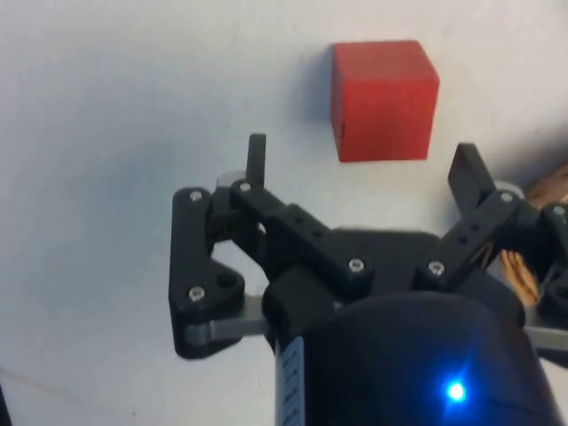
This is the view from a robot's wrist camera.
Say the depth of pixel 431,15. (in centimetres) No need to be exact. 30
How far does the camera sit from pixel 323,33? (in centimetres) No need to be exact. 31
From the camera's point of view, which is nearer: pixel 225,28 or pixel 22,242? pixel 225,28
